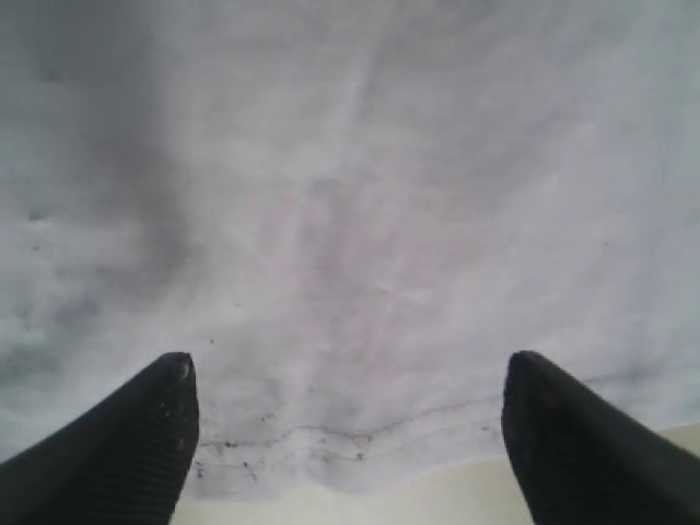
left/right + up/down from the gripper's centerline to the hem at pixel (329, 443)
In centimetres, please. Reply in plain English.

For the TCP to aim directly at the hem at pixel (329, 443), the required in-plane correction is 0.7 centimetres left and 4.1 centimetres down.

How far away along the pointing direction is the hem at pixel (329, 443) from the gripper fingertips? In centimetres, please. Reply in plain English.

The forward distance from the fingertips along the gripper's axis to the hem at pixel (329, 443) is 3.2 centimetres.

